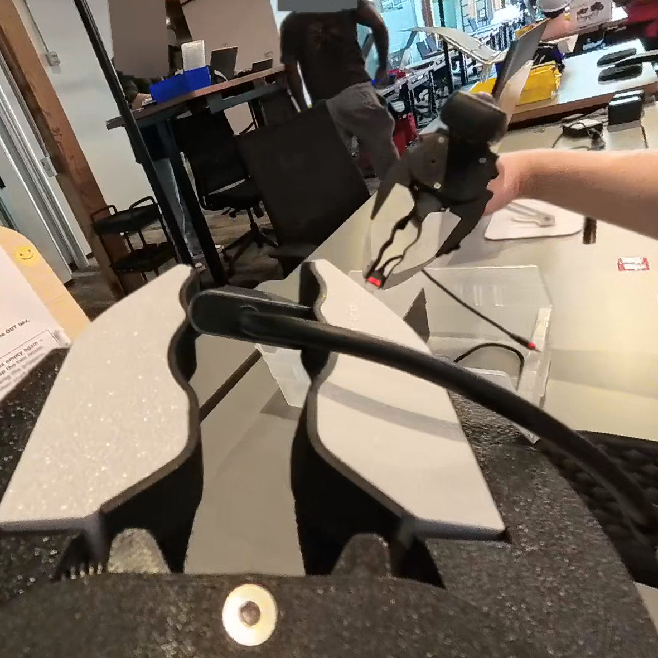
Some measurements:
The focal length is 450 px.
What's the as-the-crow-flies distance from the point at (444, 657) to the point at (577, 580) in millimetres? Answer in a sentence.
The real-world distance between the point at (444, 657) and the point at (577, 580) is approximately 24 mm.

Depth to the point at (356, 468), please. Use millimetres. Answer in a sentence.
From the viewpoint of this photo, the point at (356, 468) is 73 mm away.

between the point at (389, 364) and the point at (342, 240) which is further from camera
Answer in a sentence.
Measured from the camera, the farther of the point at (389, 364) and the point at (342, 240) is the point at (342, 240).

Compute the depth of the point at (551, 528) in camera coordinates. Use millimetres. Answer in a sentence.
From where the picture was taken, the point at (551, 528) is about 70 mm away.

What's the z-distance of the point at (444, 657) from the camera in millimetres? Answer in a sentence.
The camera sees the point at (444, 657) at a depth of 51 mm.

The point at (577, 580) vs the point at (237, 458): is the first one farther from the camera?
no

